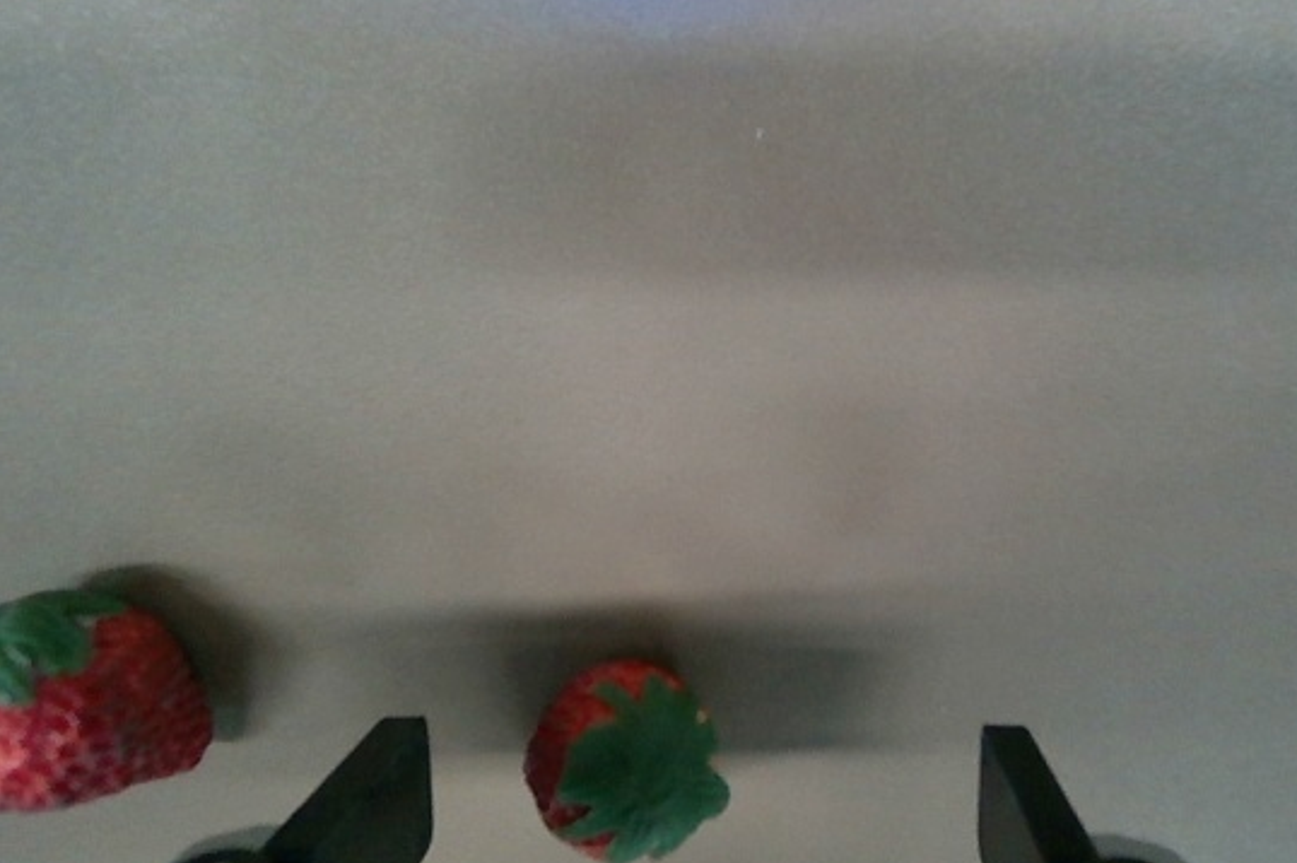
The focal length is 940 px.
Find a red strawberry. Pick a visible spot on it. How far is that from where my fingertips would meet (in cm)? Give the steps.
Where the fingertips would meet: at (713, 741), depth ≈ 16.4 cm
Red strawberry: at (102, 700), depth ≈ 13.5 cm
Forward = object depth - fingertip depth = 13.5 - 16.4 = -2.9 cm
Right of the fingertips ≈ -8.8 cm
Down from the fingertips ≈ -1.6 cm
Total distance = √(forward² + right² + down²) = √((-2.9)² + (-8.8)² + (-1.6)²) = 9.4 cm
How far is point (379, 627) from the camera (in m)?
0.158
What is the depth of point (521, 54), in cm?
12.6
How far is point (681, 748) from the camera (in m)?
0.147
